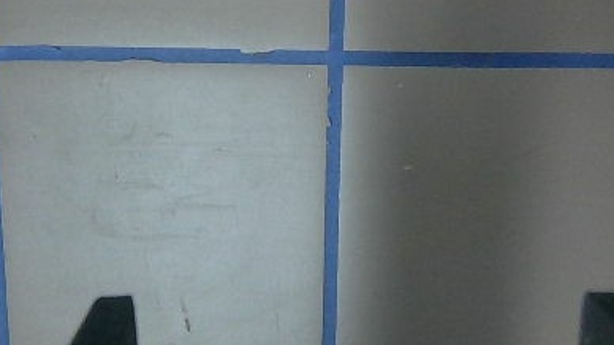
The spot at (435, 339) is 0.0 centimetres above the tabletop.
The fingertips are 34.3 centimetres off the tabletop.
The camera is 49.3 centimetres above the tabletop.
